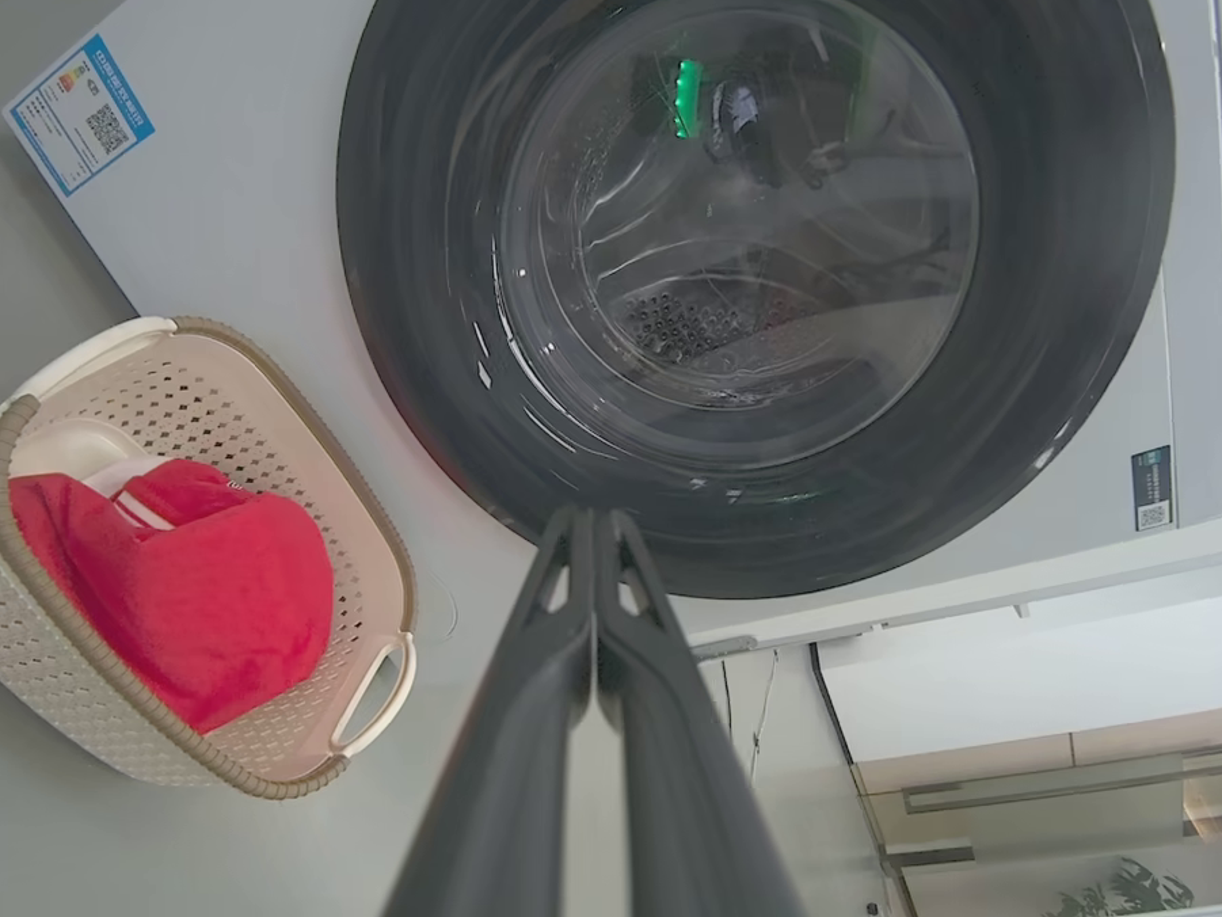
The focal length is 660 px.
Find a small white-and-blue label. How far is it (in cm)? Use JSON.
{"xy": [80, 115], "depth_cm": 40.6}
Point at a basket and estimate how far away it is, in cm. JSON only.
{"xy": [176, 384], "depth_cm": 42.3}
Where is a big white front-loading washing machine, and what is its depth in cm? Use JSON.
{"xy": [828, 248], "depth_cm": 42.5}
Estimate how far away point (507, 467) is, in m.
0.466
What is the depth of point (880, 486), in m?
0.436
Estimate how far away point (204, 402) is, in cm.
43.6
